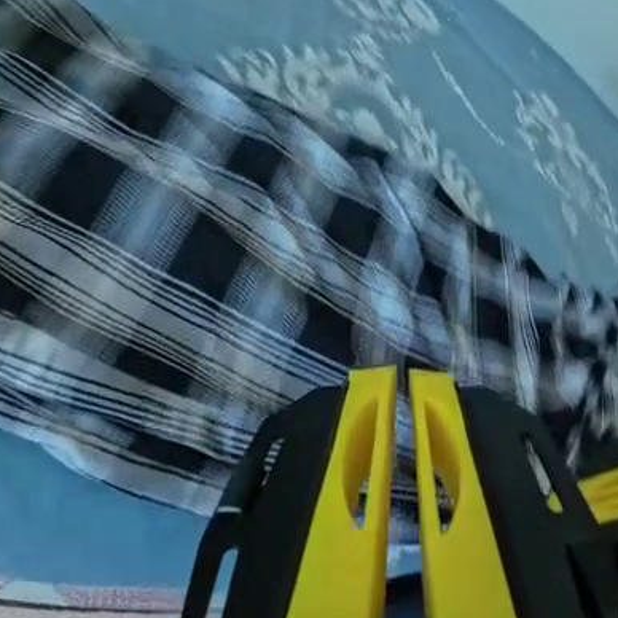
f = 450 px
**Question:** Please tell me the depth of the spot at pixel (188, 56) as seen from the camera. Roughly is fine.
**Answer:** about 34 cm

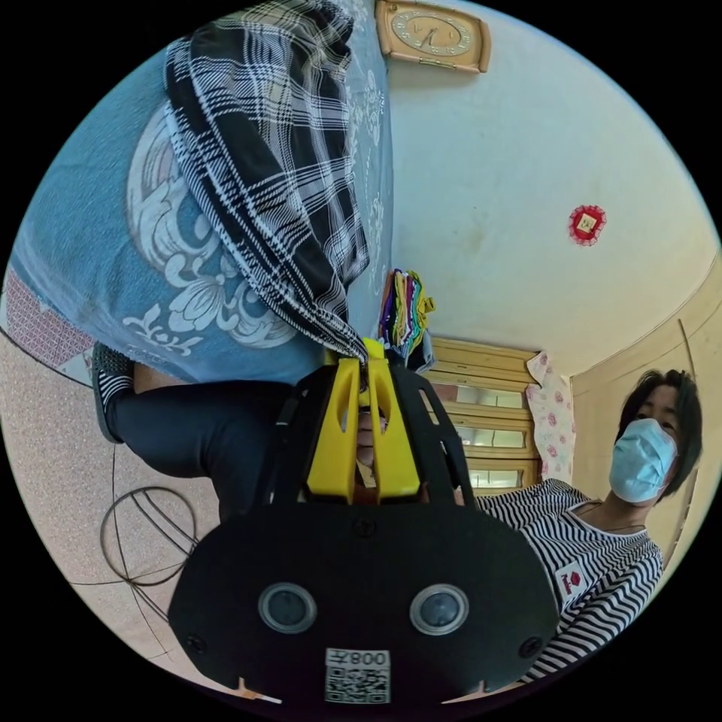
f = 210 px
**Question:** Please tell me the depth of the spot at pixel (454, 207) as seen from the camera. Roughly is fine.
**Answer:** about 83 cm

